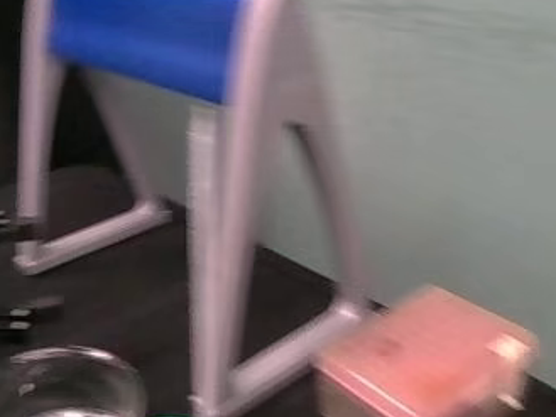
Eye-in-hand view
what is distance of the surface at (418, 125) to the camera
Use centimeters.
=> 81.1 cm
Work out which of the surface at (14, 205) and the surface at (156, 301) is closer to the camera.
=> the surface at (156, 301)
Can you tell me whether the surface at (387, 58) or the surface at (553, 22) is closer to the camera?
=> the surface at (553, 22)
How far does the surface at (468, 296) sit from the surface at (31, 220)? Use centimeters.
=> 57.2 cm
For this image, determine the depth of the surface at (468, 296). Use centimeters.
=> 84.6 cm
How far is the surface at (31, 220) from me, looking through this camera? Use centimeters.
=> 45.9 cm
